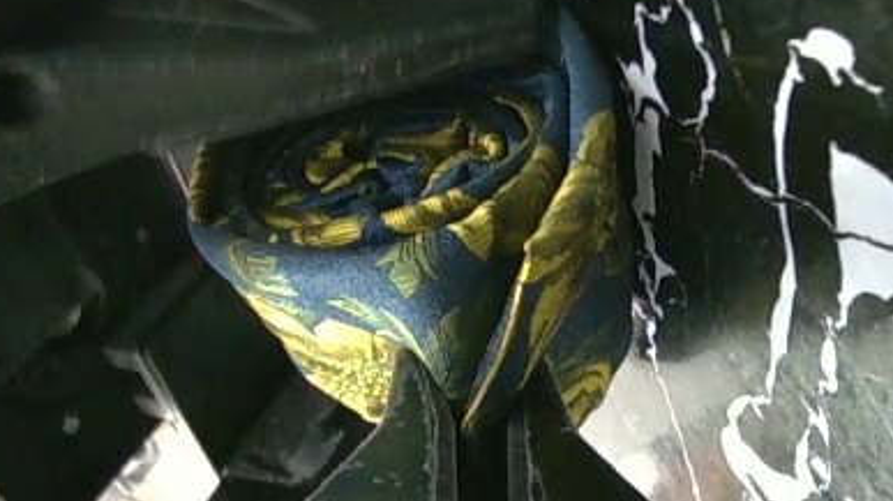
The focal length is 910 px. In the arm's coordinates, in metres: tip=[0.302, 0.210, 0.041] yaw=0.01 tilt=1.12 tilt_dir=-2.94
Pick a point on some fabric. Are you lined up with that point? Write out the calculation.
Fabric: at (444, 225)
Spot straight below the gripper: (608, 312)
Gap right in the picture ≈ -0.011 m
Gap up in the picture ≈ 0.029 m
Picture right, in the arm's axes = (cos(yaw), sin(yaw)) = (cos(0.01), sin(0.01)) = (1.000, 0.010)
Picture up, in the arm's axes = (-sin(yaw), cos(yaw)) = (-0.010, 1.000)
Move = gap right × picture right + gap up × picture up = -0.011 × (1.000, 0.010) + 0.029 × (-0.010, 1.000) = (-0.011, 0.029) m
New position = tip + move = (0.302, 0.210) + (-0.011, 0.029) = (0.291, 0.239) m
Distance to move = √((-0.011)² + 0.029²) = 0.031 m
Lined up (within 0.02 m)? 0.031 ≥ 0.02, so no
